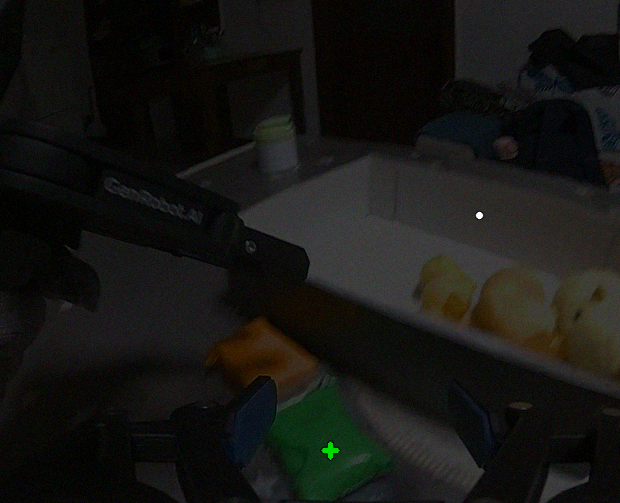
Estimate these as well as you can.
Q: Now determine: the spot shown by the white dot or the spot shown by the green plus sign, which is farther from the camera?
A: spot shown by the white dot
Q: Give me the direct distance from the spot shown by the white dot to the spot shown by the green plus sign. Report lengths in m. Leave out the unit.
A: 0.252
